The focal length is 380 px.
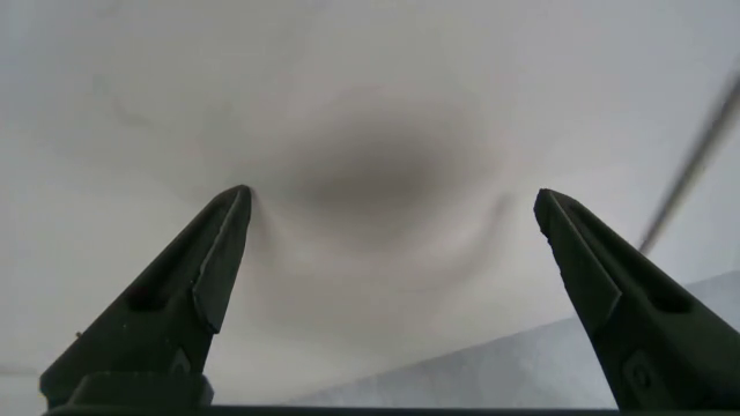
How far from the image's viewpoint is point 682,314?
0.259 ft

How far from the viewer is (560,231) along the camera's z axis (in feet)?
0.41

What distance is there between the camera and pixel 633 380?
8.1 centimetres

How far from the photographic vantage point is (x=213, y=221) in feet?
0.36
